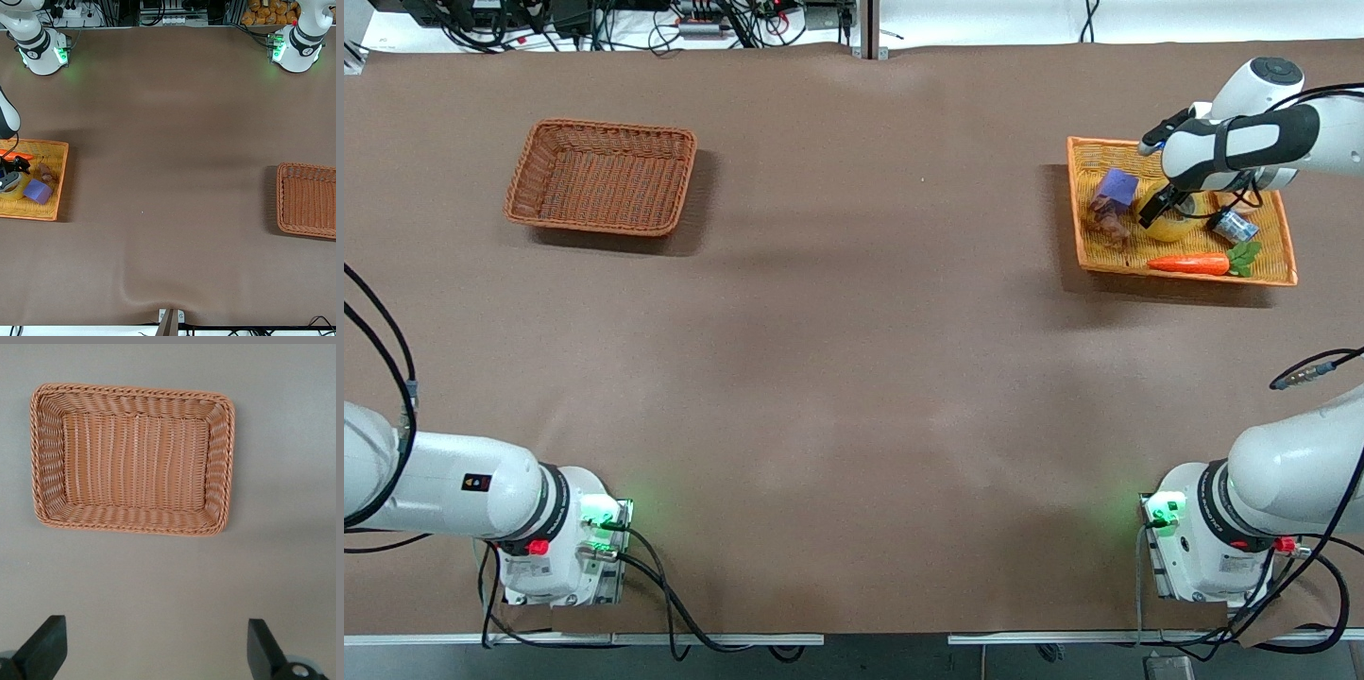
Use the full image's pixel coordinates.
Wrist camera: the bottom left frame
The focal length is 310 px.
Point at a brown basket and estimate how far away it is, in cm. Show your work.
Position in the image: (132, 459)
Edges: (32, 454), (232, 465)
Span in the image = √((232 - 32)² + (465 - 454)²) = 200 px
Real span ≈ 34.8 cm
Distance = focal length × real span / span in the image = 310 × 34.8 / 200 = 53.9 cm
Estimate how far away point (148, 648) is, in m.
0.66
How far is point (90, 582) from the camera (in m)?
0.64
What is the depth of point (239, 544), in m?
0.62
